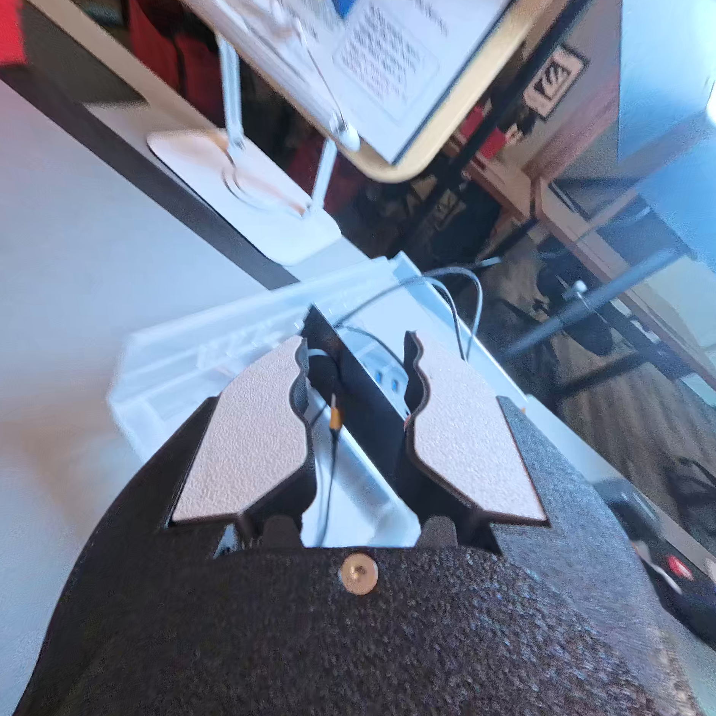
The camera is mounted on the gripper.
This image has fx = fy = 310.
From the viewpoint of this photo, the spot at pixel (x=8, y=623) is 6.2 inches away.
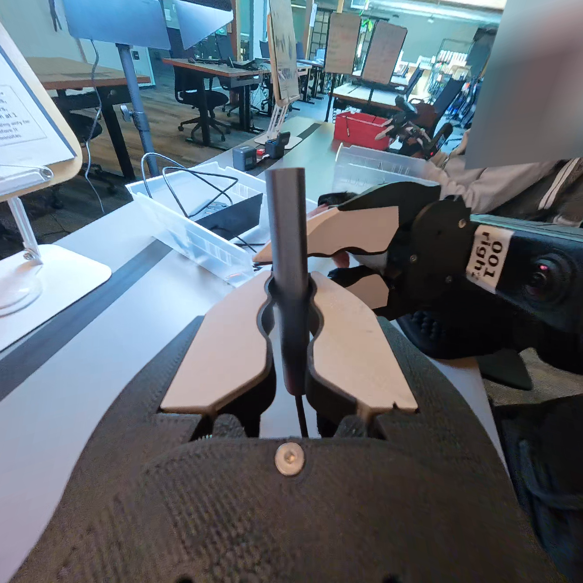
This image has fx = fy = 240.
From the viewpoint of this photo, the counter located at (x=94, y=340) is 12.9 inches away.
